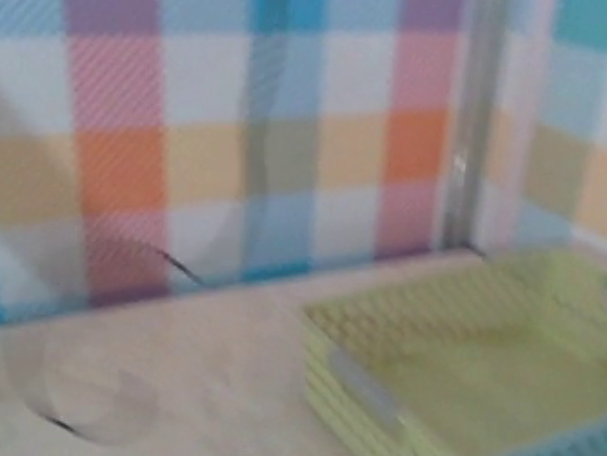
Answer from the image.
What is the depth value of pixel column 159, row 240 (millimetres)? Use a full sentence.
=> The estimated depth of pixel column 159, row 240 from the camera is 762 millimetres.
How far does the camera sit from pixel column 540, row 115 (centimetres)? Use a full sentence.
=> Along the camera's viewing axis, pixel column 540, row 115 is 78.9 centimetres out.
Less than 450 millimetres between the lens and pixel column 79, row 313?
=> no
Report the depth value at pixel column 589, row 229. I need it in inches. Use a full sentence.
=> Pixel column 589, row 229 is at a depth of 29.1 inches.
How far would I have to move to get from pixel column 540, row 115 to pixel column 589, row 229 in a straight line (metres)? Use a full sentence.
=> Taking depth into account, pixel column 540, row 115 and pixel column 589, row 229 are 0.139 metres apart.
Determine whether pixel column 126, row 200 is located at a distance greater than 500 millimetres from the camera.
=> yes
